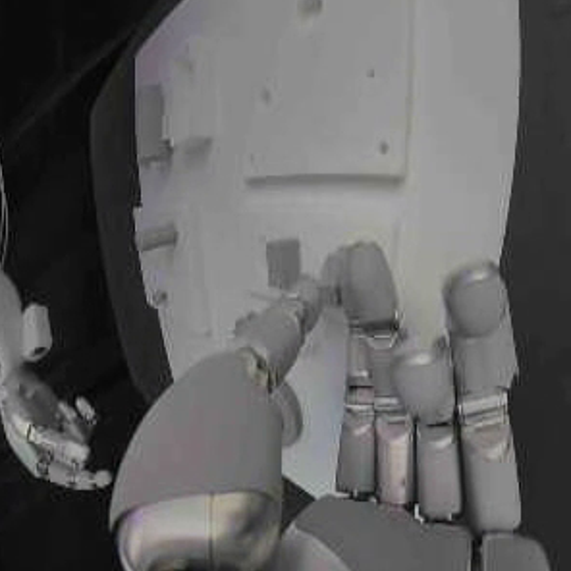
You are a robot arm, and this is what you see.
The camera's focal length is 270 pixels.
deeper object, pixel <444, 124> vs pixel <417, 265>	Pixel <417, 265>.
pixel <215, 153> camera range	20.5 cm.
real distance pixel <444, 124> to pixel <122, 290>	56.6 cm.
nearer of pixel <122, 290> and pixel <438, 83>	Pixel <438, 83>.
